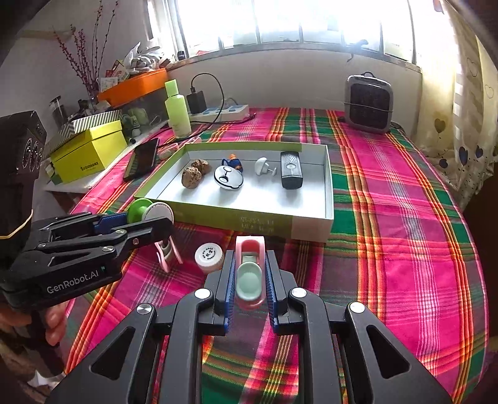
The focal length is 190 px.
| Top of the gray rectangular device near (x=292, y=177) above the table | 2.6 cm |
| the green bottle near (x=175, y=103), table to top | 14.6 cm |
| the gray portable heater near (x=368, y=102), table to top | 12.3 cm |
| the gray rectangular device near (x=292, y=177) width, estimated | 2.7 cm |
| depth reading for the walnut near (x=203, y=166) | 28.2 cm |
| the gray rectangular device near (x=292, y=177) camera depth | 22.8 cm |
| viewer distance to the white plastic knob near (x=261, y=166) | 25.7 cm |
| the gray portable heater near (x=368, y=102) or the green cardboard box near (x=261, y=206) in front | the green cardboard box |
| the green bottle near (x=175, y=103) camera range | 38.9 cm |
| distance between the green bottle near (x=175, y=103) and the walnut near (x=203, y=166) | 24.0 cm |
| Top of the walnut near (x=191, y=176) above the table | 3.0 cm |
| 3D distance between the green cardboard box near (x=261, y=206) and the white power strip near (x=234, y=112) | 34.7 cm |
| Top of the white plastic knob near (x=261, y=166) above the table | 2.6 cm |
